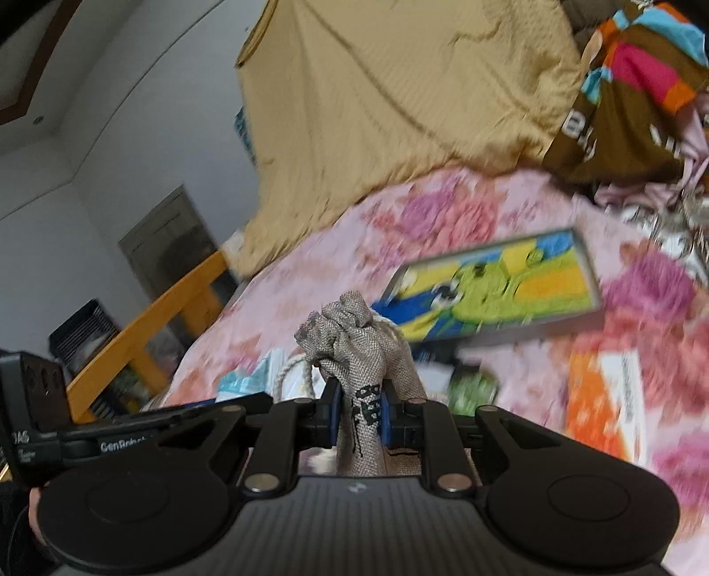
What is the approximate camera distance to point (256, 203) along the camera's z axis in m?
1.438

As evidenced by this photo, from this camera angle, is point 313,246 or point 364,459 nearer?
point 364,459

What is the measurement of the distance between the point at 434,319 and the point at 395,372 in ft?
1.288

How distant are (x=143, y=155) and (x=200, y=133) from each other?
0.477 metres

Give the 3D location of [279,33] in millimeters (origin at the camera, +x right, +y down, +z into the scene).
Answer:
(-312, -1068, 919)

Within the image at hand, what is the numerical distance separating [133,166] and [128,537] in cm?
213.1

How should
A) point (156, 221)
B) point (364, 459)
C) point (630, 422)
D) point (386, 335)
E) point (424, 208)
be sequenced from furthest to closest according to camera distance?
point (156, 221)
point (424, 208)
point (630, 422)
point (386, 335)
point (364, 459)

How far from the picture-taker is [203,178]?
4.715 ft

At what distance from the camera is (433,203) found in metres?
0.714

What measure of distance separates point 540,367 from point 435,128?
671 mm

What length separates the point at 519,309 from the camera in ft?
1.400

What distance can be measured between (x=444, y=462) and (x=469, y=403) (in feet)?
0.848

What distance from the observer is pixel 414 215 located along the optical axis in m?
0.726

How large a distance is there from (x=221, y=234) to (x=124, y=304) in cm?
122.0

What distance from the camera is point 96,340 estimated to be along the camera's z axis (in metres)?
1.663

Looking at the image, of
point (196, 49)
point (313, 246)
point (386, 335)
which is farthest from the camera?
point (196, 49)

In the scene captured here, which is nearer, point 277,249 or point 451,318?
point 451,318

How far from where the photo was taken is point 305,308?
0.615 m

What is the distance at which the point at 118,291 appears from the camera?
2.015 meters

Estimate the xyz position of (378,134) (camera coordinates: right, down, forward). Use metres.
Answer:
(0.053, -0.484, 0.833)

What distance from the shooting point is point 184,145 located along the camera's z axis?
1350mm

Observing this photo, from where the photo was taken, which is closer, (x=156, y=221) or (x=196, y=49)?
(x=196, y=49)

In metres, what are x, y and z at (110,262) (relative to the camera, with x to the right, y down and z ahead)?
(-1.905, -0.340, 1.970)
